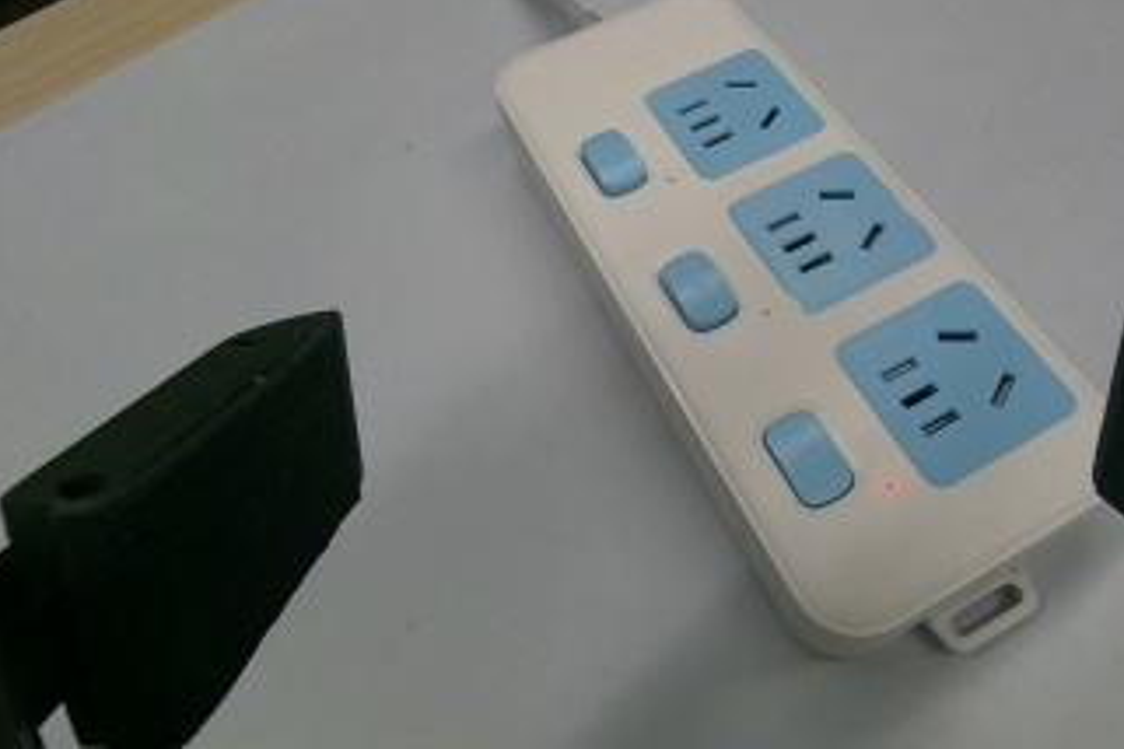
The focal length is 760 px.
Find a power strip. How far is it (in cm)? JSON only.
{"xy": [880, 407], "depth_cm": 14.6}
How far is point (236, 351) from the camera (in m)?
0.080
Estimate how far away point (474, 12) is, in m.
0.259
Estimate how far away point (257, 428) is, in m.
0.073
